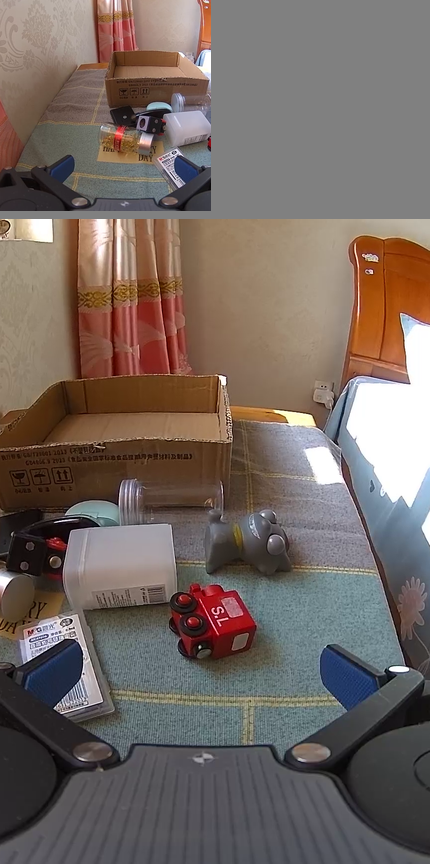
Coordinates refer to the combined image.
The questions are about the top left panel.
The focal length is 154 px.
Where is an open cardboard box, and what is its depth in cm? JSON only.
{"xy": [157, 91], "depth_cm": 34.2}
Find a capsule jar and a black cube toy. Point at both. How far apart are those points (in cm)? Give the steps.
Capsule jar: pixel (124, 138), depth ≈ 24.6 cm
Black cube toy: pixel (149, 124), depth ≈ 25.3 cm
Gap in the image plane ≈ 4.8 cm
Depth gap = 25.3 - 24.6 = 0.7 cm
Total distance = √(gap in the image plane² + depth gap²) = √(4.8² + 0.7²) = 4.9 cm
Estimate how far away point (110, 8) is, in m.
0.758
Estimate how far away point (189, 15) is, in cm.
117.7
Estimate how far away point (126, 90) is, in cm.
33.9
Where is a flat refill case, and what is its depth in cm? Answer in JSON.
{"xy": [169, 163], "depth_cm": 23.8}
